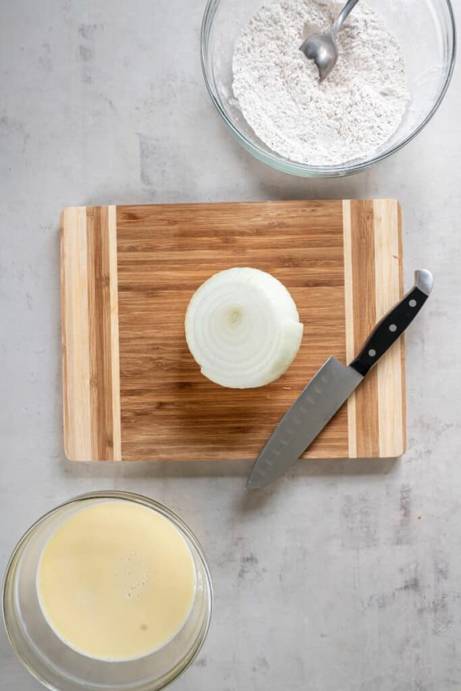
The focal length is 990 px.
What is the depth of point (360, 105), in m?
0.92
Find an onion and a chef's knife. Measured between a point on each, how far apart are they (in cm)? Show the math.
Onion: at (243, 328), depth ≈ 88.1 cm
Chef's knife: at (334, 390), depth ≈ 91.6 cm
Difference in the image plane ≈ 10.1 cm
Depth difference = 91.6 − 88.1 = 3.5 cm
Distance = √(difference in the image plane² + depth difference²) = √(10.1² + 3.5²) = 10.7 cm
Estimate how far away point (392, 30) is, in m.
0.94
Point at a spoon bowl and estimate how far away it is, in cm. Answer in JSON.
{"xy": [321, 52], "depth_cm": 91.1}
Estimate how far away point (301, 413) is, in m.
0.92
